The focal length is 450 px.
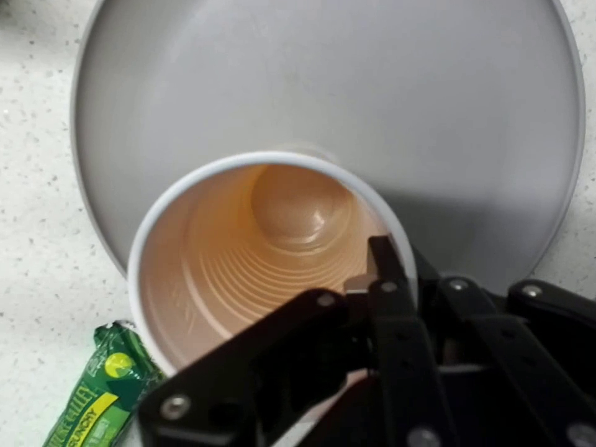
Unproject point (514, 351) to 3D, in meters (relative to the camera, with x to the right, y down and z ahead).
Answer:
(0.042, 0.025, 0.088)

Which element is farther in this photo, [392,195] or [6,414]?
[6,414]

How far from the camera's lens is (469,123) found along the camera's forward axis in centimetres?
24.4

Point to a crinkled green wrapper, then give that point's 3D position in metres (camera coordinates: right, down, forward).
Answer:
[103, 385], at (-0.113, 0.095, 0.270)

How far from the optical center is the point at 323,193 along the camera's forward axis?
249 millimetres

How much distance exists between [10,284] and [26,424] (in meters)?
0.102

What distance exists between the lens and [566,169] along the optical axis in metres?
0.240

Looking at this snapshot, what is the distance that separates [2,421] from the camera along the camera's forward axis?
0.308 metres

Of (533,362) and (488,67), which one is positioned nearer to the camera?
(533,362)

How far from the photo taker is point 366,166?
0.826 ft

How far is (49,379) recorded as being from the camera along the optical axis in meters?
0.298

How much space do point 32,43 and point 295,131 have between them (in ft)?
0.468

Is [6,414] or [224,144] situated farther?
[6,414]

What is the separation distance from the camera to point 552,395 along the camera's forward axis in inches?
3.01

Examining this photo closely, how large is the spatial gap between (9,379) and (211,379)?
10.77 inches

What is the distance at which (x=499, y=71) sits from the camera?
0.234 m

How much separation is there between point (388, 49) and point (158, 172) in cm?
14.0

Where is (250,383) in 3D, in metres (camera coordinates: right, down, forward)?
(-0.009, 0.032, 0.092)
